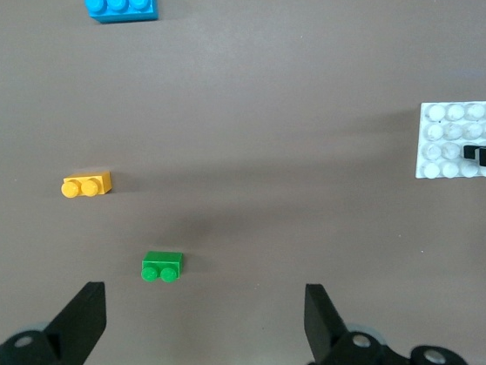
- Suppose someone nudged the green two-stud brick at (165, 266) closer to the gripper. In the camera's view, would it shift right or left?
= right
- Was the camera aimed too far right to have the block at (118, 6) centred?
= yes
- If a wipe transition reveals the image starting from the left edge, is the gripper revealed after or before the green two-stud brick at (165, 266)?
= after
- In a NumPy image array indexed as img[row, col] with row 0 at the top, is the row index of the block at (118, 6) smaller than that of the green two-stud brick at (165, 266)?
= yes
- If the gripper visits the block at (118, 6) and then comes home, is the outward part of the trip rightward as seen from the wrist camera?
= no
